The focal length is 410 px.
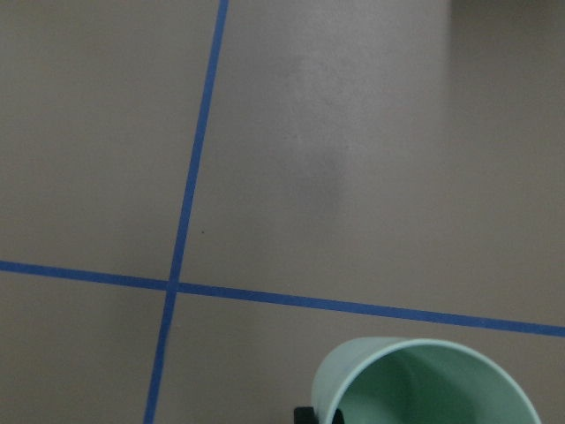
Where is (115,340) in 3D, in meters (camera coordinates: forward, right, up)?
(0.396, -0.163, -0.126)

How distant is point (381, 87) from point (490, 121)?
12.2 cm

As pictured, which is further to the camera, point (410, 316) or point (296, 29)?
point (296, 29)

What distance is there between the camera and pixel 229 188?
0.42m

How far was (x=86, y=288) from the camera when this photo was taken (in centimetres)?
40.3

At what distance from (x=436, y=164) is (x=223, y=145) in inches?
8.86

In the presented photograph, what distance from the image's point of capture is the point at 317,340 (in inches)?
15.68

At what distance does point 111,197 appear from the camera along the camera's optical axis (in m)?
0.42

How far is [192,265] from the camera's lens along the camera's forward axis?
0.41 m

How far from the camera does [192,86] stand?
0.44m

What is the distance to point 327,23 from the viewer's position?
0.45m

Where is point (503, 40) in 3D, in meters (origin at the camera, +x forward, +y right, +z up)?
(0.454, 0.247, 0.190)

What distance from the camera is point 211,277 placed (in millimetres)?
407

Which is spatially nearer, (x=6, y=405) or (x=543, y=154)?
(x=6, y=405)

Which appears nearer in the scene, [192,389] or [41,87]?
[192,389]

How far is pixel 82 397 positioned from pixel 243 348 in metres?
0.16

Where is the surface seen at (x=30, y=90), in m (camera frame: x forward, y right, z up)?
(0.436, -0.271, 0.129)

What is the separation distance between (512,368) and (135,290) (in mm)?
378

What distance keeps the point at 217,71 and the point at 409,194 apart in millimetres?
244

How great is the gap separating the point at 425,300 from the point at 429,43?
0.918 ft

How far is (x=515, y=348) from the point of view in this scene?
0.40 meters
